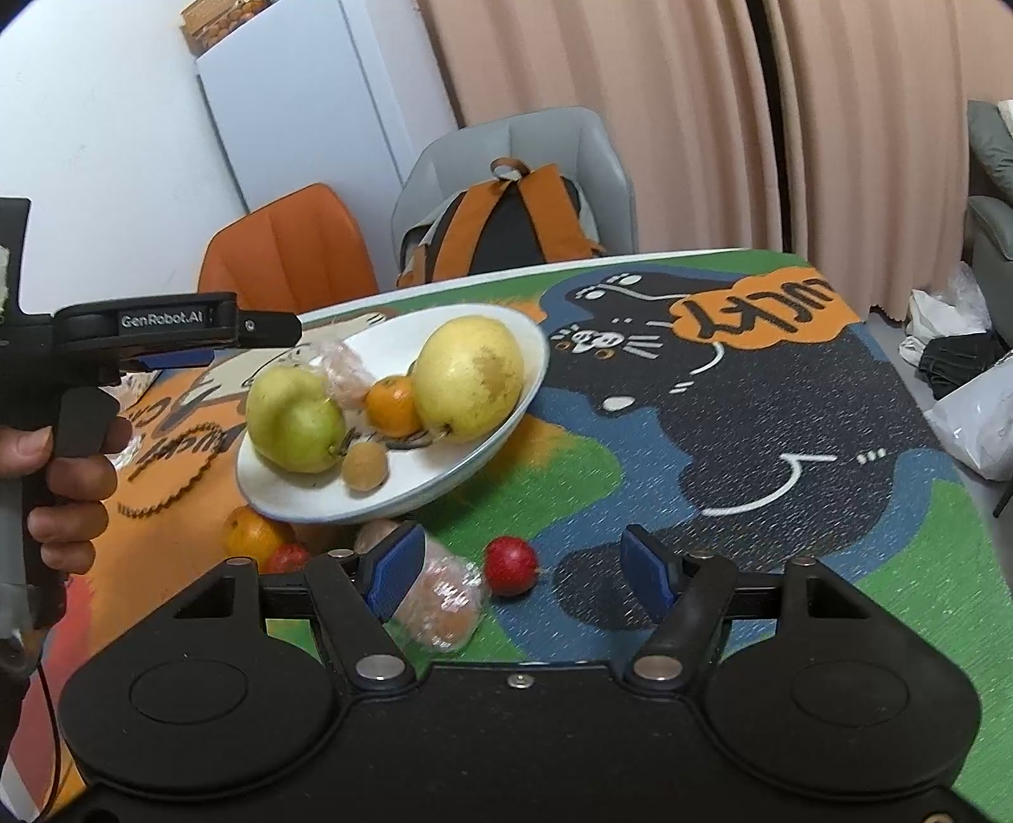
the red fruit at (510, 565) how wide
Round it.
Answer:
approx. 2 centimeters
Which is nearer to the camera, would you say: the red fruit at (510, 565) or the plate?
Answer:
the red fruit
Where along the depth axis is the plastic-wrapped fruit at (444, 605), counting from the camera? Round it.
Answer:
approx. 17 centimeters
